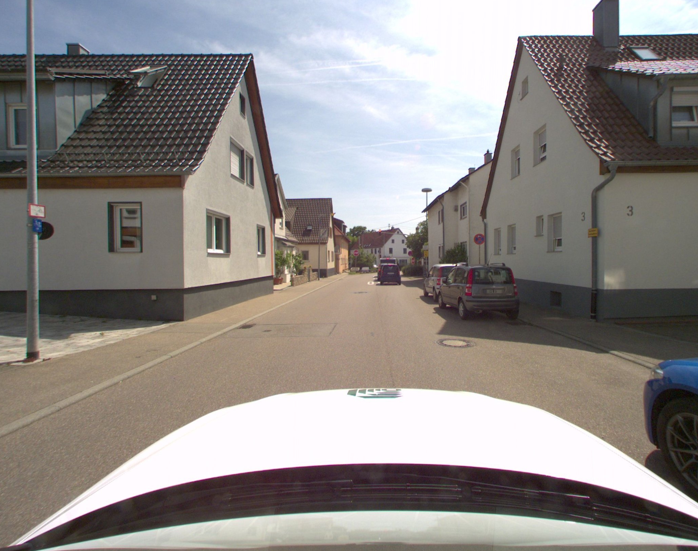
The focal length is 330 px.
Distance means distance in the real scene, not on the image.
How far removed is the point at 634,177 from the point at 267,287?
14.4 metres

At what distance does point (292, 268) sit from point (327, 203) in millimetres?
14956

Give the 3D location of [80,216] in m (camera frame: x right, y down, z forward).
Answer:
(-7.13, -1.56, 9.25)

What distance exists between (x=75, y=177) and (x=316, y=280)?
2243 centimetres

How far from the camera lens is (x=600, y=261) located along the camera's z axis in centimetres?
767

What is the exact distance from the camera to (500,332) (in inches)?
280

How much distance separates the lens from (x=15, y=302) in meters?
9.61

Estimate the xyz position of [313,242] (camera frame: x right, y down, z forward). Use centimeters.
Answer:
(-390, -371, 3731)

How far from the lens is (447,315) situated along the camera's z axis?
9756 mm

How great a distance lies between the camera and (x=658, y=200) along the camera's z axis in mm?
7392

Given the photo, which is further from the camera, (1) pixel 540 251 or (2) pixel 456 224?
(2) pixel 456 224

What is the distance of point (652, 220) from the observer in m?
7.42

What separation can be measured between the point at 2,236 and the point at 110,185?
330 cm

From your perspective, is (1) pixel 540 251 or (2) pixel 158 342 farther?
(1) pixel 540 251

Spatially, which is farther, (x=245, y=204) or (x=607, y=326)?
(x=245, y=204)

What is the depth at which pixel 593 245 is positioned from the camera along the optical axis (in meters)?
7.73

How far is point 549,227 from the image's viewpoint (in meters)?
10.1

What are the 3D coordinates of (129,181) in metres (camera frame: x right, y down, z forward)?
(-5.74, -2.45, 9.00)

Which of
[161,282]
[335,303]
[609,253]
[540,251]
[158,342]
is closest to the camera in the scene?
[158,342]

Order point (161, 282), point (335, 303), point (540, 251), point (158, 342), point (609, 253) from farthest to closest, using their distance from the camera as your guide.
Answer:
point (335, 303) → point (540, 251) → point (161, 282) → point (609, 253) → point (158, 342)

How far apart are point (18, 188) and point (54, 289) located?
279 centimetres

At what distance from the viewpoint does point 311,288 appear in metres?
21.1

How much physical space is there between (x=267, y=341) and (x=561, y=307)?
8312 millimetres
